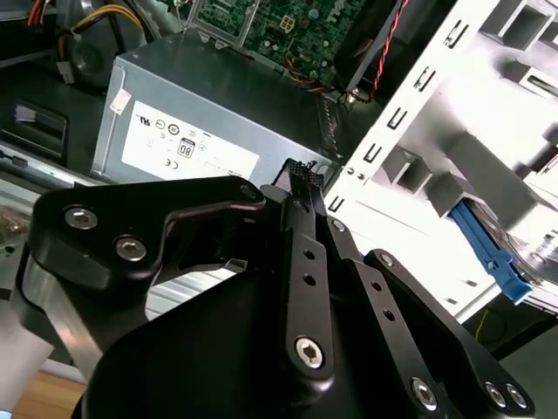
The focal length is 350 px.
<question>Distance of the disk @ (490, 251) relative to the spot at pixel (536, 236)? Measure in millimeters.</question>
<answer>50</answer>
<question>the depth at the disk @ (490, 251)? Measure in millimeters.</question>
<answer>292</answer>
<question>Q: distance between the spot at pixel (361, 293) and the spot at pixel (200, 114)? Measure in millimeters.</question>
<answer>148</answer>
<question>Find the distance between the spot at pixel (381, 317) and the camera. Measure in millimeters.</question>
<answer>81</answer>
